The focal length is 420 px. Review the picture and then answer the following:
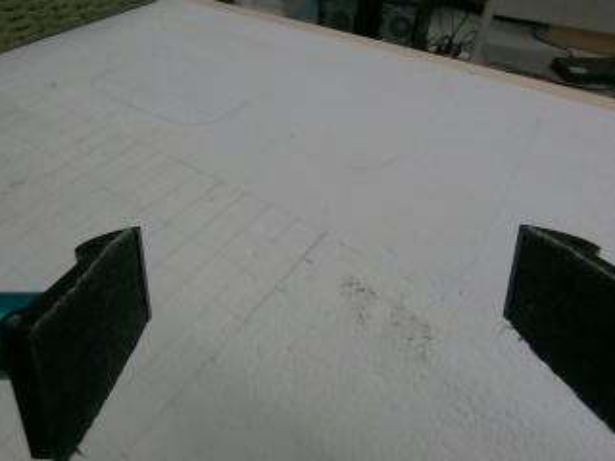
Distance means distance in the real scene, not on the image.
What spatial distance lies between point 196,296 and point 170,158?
0.121 m

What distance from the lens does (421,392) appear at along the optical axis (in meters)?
0.173

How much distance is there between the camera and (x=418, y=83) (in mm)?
377

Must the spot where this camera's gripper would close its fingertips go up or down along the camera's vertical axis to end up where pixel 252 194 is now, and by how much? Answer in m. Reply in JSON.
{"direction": "up", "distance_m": 0.028}

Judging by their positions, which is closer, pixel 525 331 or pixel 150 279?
pixel 525 331

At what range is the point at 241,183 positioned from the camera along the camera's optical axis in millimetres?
264

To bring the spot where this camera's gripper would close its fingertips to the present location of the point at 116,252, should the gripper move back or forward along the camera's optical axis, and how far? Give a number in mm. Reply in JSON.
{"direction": "back", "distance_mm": 26}

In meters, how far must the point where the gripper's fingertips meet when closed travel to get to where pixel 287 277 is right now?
0.102

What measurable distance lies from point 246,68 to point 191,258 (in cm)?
23.9

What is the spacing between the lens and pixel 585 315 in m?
0.078

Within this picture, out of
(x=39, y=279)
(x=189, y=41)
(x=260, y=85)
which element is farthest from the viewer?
(x=189, y=41)

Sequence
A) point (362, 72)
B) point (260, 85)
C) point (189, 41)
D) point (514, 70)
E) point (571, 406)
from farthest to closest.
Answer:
point (514, 70) → point (189, 41) → point (362, 72) → point (260, 85) → point (571, 406)

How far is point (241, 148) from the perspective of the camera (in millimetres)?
293

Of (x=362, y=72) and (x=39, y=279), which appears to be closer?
(x=39, y=279)

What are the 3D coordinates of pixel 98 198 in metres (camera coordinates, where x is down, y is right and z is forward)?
(-0.019, -0.128, 0.248)

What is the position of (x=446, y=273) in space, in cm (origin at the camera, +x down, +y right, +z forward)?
(2.2, 7.1, 21.9)

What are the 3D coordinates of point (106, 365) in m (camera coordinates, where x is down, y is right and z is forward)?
(0.026, -0.039, 0.079)

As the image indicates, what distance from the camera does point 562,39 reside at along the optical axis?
2.164 meters

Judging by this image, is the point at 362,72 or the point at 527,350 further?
the point at 362,72

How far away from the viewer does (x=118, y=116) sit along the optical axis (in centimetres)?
31.9

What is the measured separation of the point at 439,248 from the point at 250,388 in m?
0.126

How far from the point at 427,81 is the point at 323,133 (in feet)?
0.436

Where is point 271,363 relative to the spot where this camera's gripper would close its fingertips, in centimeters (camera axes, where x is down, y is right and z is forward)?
(5.1, -1.7, 6.5)

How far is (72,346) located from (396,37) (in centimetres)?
180.3

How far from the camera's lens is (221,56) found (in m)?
0.406

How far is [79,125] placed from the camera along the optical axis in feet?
1.005

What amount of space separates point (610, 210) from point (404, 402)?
19.0cm
